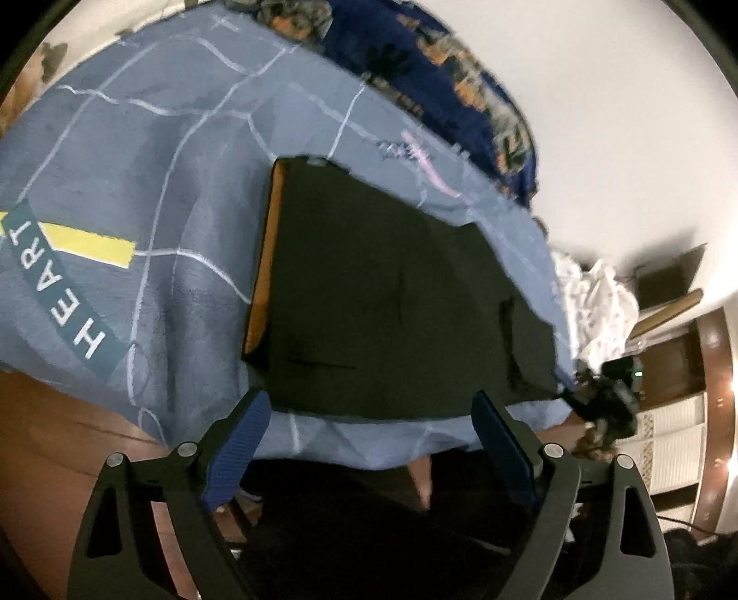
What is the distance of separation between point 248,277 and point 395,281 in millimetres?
111

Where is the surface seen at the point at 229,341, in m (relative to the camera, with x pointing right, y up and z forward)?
(-0.075, -0.016, 0.140)

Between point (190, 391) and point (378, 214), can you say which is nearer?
point (190, 391)

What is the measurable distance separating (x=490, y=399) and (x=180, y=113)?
0.903 feet

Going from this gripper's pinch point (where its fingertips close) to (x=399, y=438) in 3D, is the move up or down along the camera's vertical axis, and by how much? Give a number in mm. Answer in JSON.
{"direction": "down", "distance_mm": 64}

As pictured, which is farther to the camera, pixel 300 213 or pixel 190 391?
pixel 300 213

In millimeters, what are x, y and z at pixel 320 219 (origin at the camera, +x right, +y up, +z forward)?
(-31, 61, 177)

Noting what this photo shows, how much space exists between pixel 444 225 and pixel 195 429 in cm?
31.2

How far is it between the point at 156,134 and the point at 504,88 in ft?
2.271

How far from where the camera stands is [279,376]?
146mm

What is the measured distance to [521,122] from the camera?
0.492 metres

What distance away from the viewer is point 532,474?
2.39 inches

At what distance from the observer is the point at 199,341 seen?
12.3cm

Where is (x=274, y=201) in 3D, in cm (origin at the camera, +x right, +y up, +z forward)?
(-6.3, 7.3, 17.1)

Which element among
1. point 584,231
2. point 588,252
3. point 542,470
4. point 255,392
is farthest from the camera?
point 588,252

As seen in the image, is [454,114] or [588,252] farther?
[588,252]

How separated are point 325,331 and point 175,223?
11.0cm

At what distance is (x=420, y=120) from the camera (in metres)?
0.408

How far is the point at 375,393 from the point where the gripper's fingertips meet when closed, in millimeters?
57

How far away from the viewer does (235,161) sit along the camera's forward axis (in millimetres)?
154

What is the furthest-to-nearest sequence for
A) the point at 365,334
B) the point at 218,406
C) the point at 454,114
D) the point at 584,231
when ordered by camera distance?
the point at 584,231 → the point at 454,114 → the point at 365,334 → the point at 218,406

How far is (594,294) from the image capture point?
103.3 cm

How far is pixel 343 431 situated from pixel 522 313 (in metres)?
0.368

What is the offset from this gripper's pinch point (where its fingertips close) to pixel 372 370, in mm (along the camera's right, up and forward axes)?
(3, -4, 57)

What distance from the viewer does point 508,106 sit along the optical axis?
1.498ft

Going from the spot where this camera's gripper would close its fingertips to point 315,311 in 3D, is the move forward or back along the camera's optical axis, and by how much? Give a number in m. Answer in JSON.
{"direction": "forward", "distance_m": 0.037}

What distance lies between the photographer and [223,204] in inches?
5.61
